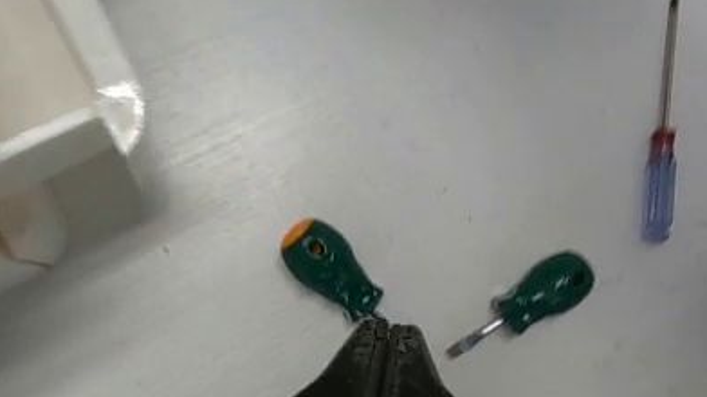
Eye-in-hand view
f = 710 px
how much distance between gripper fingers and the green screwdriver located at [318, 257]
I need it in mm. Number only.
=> 226
